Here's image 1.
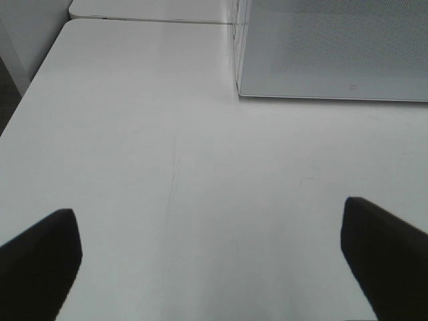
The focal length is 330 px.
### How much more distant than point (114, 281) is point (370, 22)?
9.4cm

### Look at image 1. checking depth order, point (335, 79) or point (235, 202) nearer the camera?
point (235, 202)

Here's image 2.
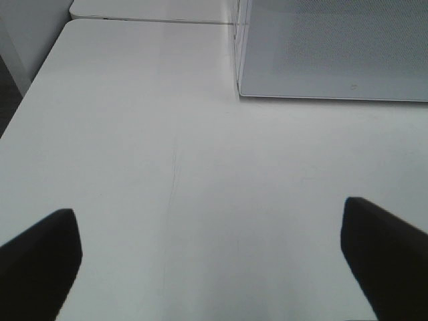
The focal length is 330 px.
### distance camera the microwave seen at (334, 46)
46.6cm

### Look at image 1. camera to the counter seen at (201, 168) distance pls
45.2cm

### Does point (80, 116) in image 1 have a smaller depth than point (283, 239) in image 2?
no

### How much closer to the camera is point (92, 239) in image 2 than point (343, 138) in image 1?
11.3cm

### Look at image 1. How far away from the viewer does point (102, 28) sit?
71.6cm

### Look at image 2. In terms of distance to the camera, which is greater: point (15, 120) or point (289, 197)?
point (15, 120)

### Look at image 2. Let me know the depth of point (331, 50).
47.0cm

